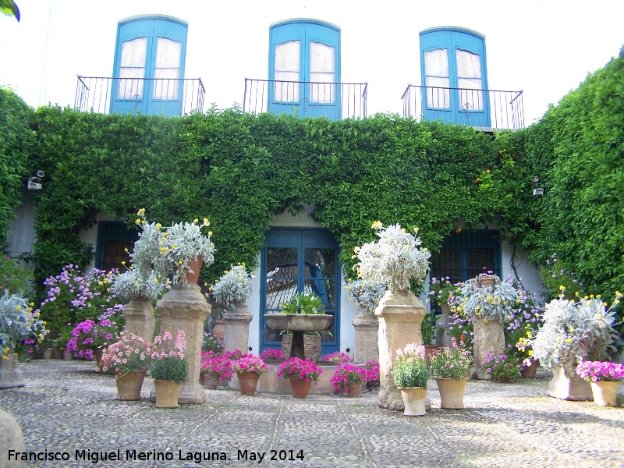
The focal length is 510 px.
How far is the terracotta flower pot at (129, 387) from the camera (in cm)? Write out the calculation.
Edge pixels: (131, 371), (131, 400)
Real size ≈ 28.5 cm
Size in the image = 400 - 371 = 29 px
Depth = focal length × real size / size in the image = 510 × 28.5 / 29 = 501.2 cm
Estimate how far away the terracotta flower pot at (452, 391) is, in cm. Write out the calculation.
Edge pixels: (435, 379), (466, 379)
Real size ≈ 30.0 cm
Size in the image = 466 - 435 = 31 px
Depth = focal length × real size / size in the image = 510 × 30.0 / 31 = 493.5 cm
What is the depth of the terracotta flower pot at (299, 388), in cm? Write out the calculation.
Edge pixels: (289, 381), (312, 381)
Real size ≈ 26.1 cm
Size in the image = 312 - 289 = 23 px
Depth = focal length × real size / size in the image = 510 × 26.1 / 23 = 578.7 cm
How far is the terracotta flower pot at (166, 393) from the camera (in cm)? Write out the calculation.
Edge pixels: (166, 380), (166, 407)
Real size ≈ 25.5 cm
Size in the image = 407 - 380 = 27 px
Depth = focal length × real size / size in the image = 510 × 25.5 / 27 = 481.7 cm
